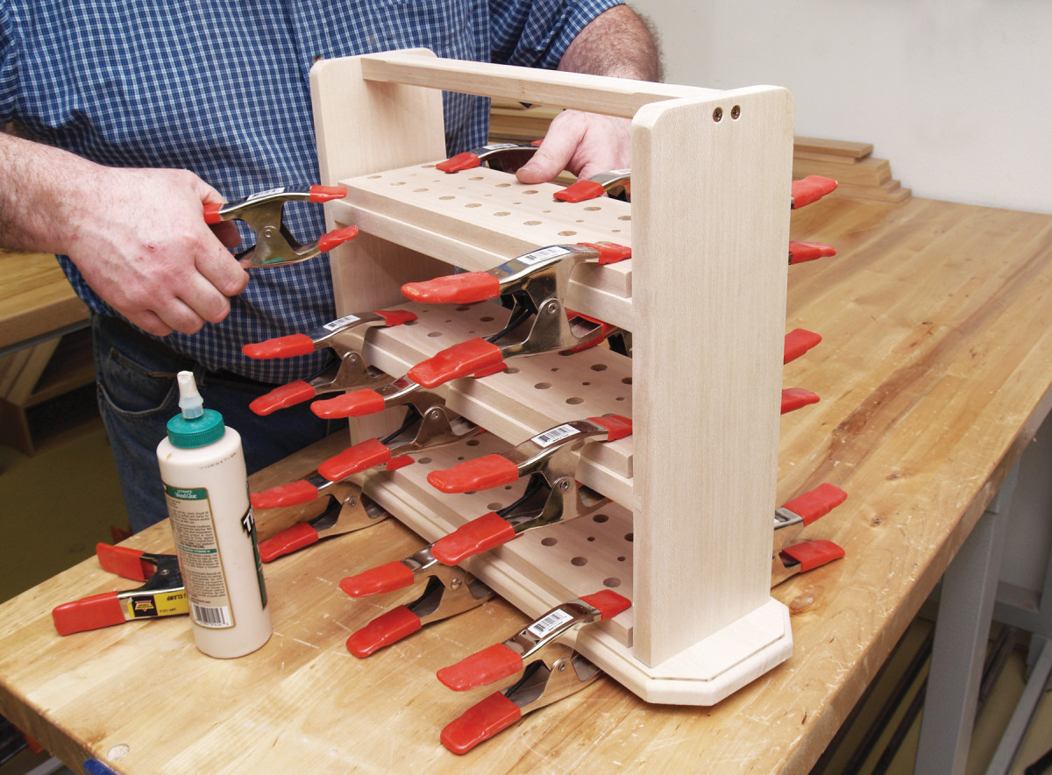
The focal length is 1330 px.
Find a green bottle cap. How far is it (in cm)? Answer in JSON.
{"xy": [194, 417], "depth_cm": 94.5}
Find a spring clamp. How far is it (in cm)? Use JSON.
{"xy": [526, 316], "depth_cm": 91.4}
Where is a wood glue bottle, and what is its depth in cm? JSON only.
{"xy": [214, 527], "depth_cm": 95.3}
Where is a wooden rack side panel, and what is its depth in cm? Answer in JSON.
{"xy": [708, 357], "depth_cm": 88.7}
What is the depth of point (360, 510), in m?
1.172
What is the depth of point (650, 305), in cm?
84.4
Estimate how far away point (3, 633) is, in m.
1.038
